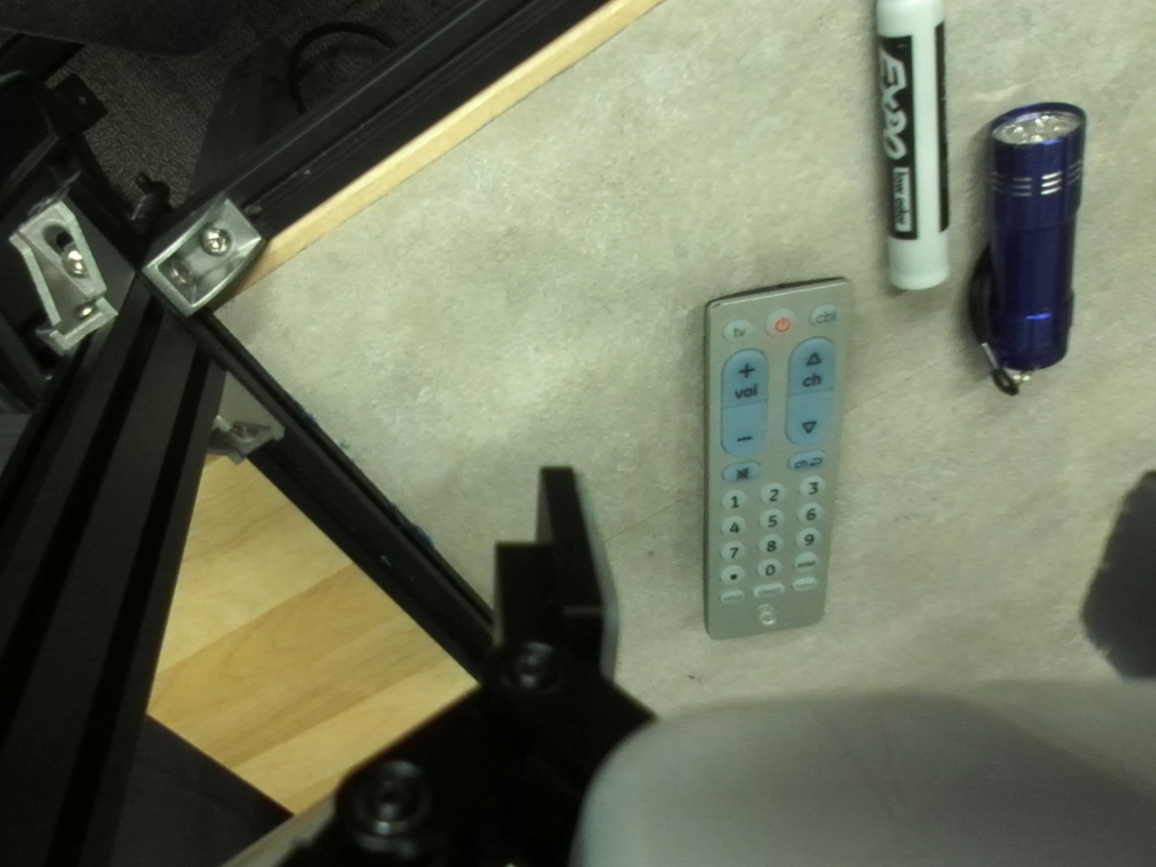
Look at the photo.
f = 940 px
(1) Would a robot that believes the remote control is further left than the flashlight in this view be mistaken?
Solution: No
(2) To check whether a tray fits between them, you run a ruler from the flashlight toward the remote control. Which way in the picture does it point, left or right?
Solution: Left
